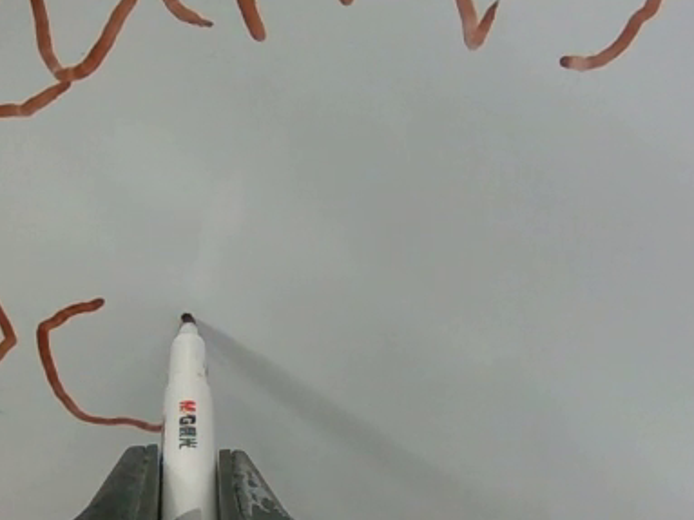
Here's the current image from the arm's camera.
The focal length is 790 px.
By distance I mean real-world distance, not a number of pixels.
The distance of the spot at pixel (x=343, y=67) from the spot at pixel (x=321, y=448) is about 99 millimeters.
The distance of the spot at pixel (x=667, y=13) from the spot at pixel (x=249, y=510) is about 128 millimeters.
The distance of the spot at pixel (x=537, y=515) from the spot at pixel (x=285, y=60) is about 141 millimeters.
The range from the camera to the spot at pixel (x=667, y=13) is 170 millimeters.
The spot at pixel (x=249, y=510) is at a depth of 103 millimeters.
